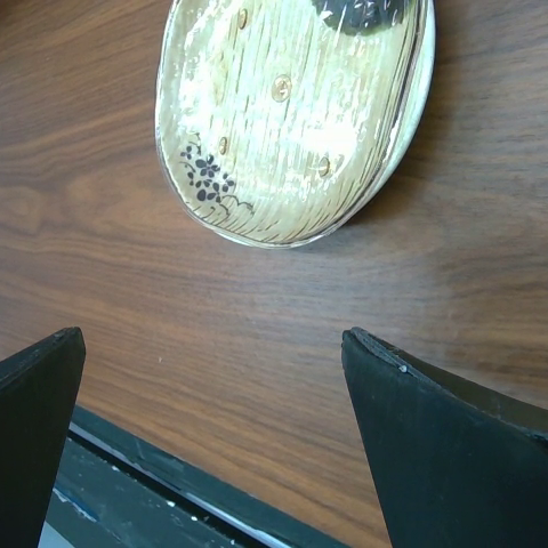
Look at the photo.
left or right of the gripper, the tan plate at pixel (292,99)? Right
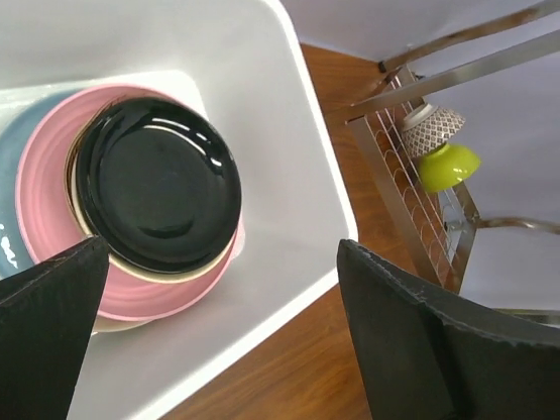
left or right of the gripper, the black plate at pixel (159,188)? Left
